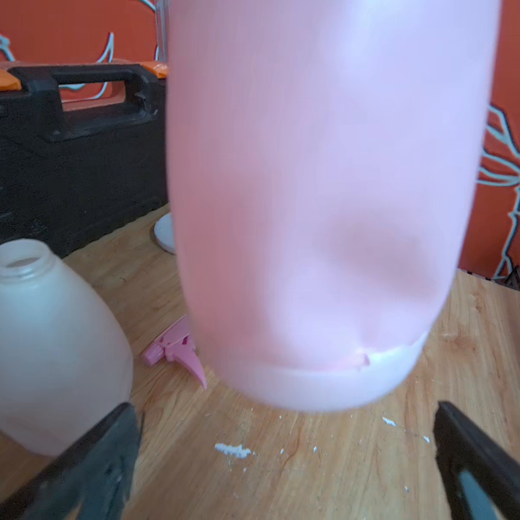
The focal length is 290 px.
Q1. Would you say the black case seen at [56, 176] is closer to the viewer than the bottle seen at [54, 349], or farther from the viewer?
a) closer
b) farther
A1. b

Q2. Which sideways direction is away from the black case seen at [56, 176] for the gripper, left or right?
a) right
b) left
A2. a

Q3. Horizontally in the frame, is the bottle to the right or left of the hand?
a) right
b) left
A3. b

